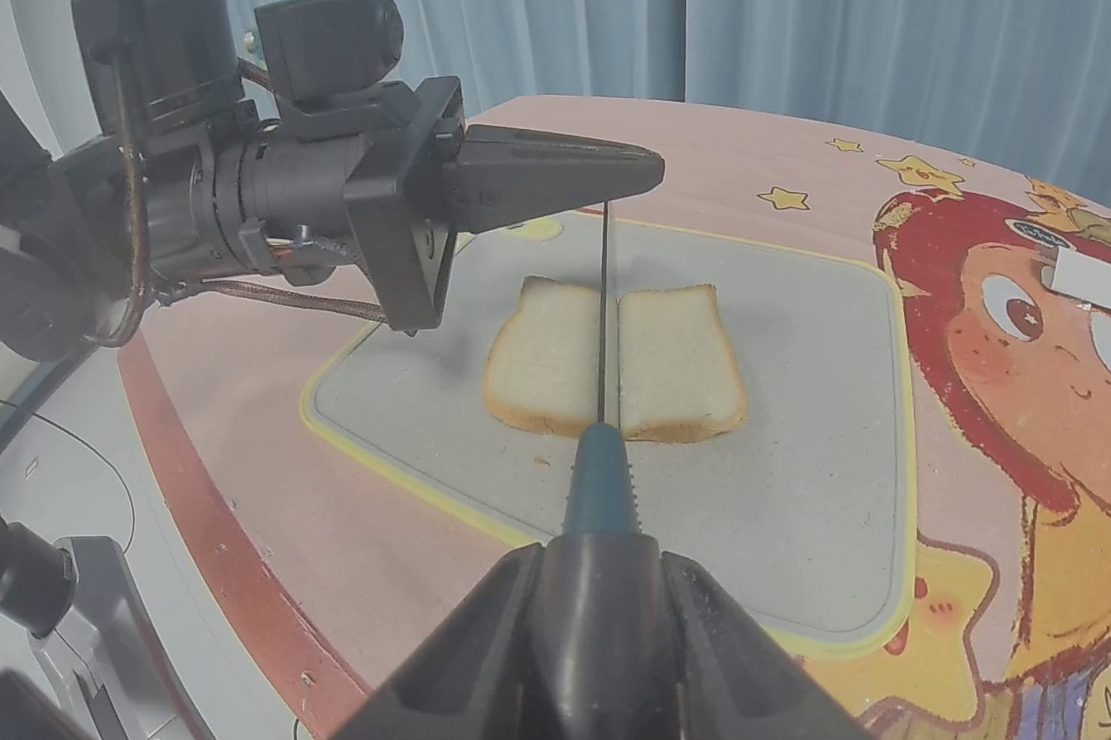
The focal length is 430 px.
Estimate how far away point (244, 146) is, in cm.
10.7
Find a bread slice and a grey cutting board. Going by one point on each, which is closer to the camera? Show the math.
Bread slice: pixel (675, 353), depth ≈ 17.1 cm
Grey cutting board: pixel (796, 507), depth ≈ 13.0 cm
Comparison: 13.0 < 17.1
Closer: grey cutting board
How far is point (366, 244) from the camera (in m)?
0.100
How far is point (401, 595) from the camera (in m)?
0.119
